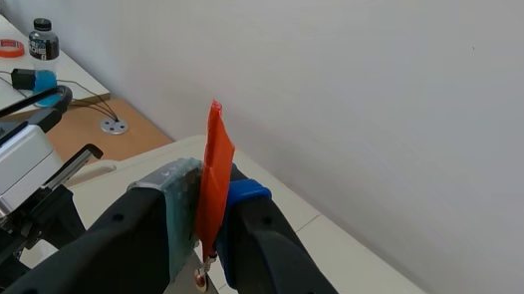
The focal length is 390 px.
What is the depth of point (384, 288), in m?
0.569
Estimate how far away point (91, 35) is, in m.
1.197
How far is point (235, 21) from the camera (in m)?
0.820
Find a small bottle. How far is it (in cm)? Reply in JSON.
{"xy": [42, 40], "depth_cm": 95.1}
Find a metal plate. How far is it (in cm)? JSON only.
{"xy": [111, 127], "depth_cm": 107.2}
